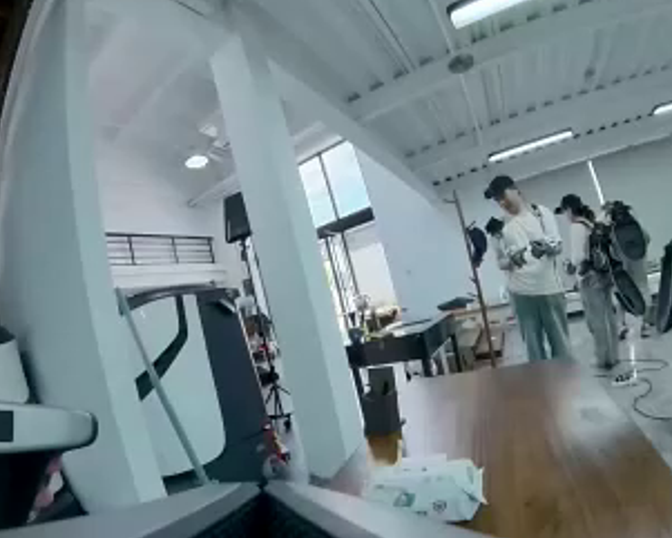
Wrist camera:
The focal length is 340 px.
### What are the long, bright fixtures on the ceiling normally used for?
Lighting the room

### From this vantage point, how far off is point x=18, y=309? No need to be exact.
Approx. 124 cm.

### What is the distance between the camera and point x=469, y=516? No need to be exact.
Approx. 39 cm.

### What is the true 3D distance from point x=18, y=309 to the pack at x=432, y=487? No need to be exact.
Approx. 194 cm.

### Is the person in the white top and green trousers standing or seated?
Standing

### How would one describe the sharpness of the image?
Somewhat soft and blurry

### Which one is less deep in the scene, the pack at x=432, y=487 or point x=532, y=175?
The pack at x=432, y=487.

